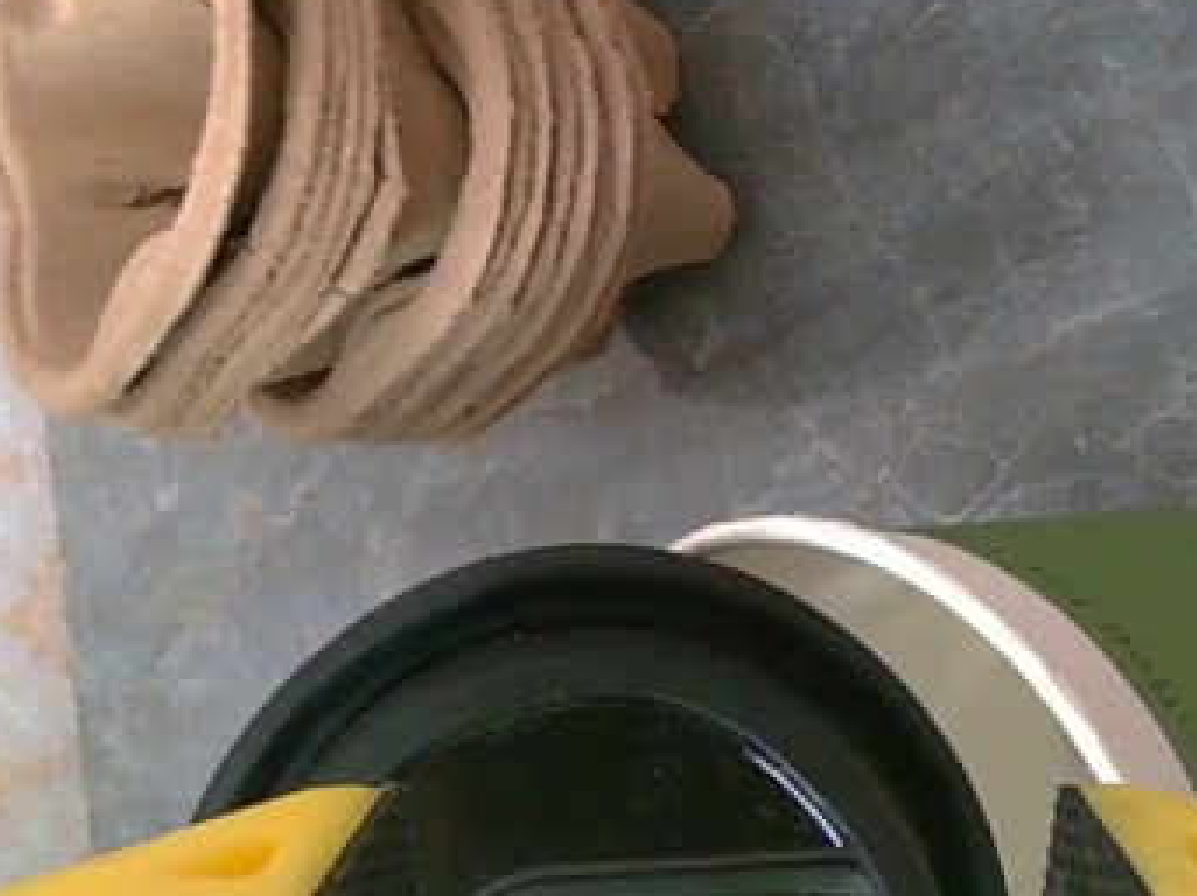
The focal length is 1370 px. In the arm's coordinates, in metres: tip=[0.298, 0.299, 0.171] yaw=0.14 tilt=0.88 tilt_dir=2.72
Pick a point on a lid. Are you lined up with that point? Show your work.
Lid: at (645, 761)
Going straight down, the gripper lands at: (1102, 698)
Gap right in the picture ~ -0.032 m
Gap up in the picture ~ -0.007 m
Picture right, in the arm's axes = (cos(yaw), sin(yaw)) = (cos(0.14), sin(0.14)) = (0.990, 0.140)
Picture up, in the arm's axes = (-sin(yaw), cos(yaw)) = (-0.140, 0.990)
Move = gap right * picture right + gap up * picture up = -0.032 * (0.990, 0.140) + (-0.007) * (-0.140, 0.990) = (-0.031, -0.011) m
New position = tip + move = (0.298, 0.299) + (-0.031, -0.011) = (0.267, 0.288) m
Length of the move = sqrt((-0.031)**2 + (-0.011)**2) = 0.033 m
Lined up (within 0.02 m)? 0.033 >= 0.02, so no
